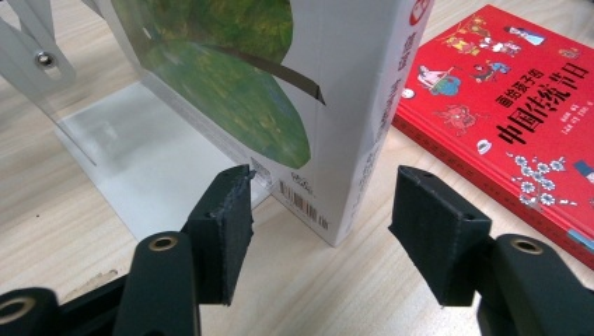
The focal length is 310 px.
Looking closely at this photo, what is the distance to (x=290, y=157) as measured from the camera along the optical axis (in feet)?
0.41

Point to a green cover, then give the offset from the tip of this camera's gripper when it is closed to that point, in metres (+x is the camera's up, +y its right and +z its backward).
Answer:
[336,105], offset (0.025, 0.002, 0.029)

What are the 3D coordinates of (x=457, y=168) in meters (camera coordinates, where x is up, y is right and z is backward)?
(0.000, 0.094, -0.177)

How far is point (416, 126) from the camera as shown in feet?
0.61

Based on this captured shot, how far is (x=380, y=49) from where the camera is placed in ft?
0.21

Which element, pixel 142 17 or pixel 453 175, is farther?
pixel 453 175

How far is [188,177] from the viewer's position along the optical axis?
17.3cm

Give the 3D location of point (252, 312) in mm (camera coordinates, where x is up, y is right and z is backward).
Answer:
(-64, -20, -135)

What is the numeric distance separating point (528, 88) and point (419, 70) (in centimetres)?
7.3

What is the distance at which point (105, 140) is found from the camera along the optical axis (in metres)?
0.19

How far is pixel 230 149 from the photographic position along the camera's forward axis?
16.9 cm

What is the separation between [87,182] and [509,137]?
247 millimetres

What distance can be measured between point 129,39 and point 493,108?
229 millimetres

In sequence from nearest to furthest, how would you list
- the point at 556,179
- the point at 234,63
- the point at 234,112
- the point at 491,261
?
the point at 491,261 < the point at 234,63 < the point at 234,112 < the point at 556,179

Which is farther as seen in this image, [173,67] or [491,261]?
[173,67]

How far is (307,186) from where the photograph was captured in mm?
130

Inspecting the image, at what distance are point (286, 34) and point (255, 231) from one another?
0.10 meters

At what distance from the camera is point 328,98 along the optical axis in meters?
0.09
